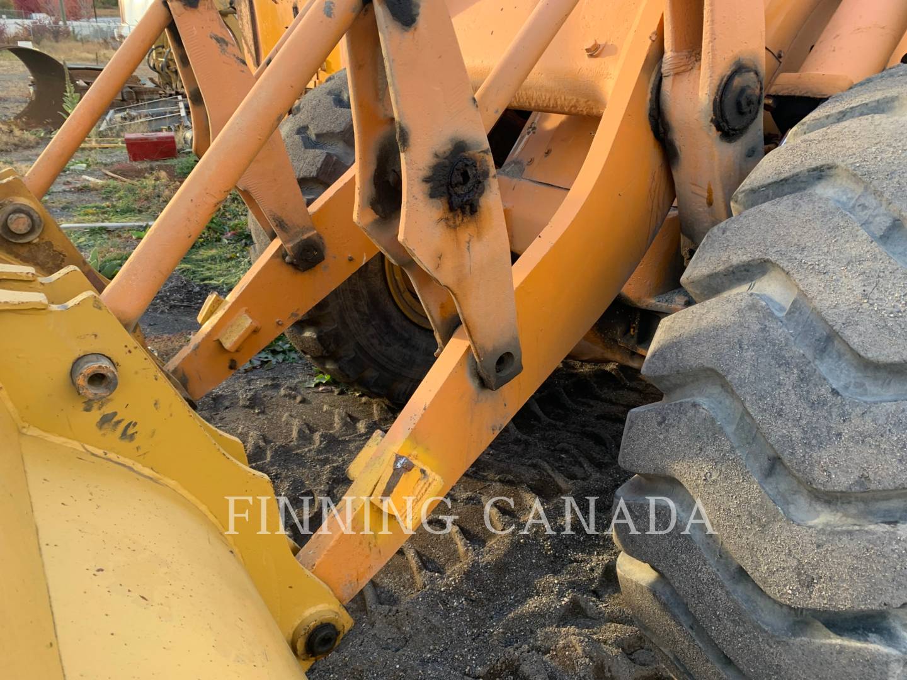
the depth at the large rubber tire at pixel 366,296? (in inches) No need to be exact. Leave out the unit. 175
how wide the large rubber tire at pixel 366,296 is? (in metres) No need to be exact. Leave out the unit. 0.51
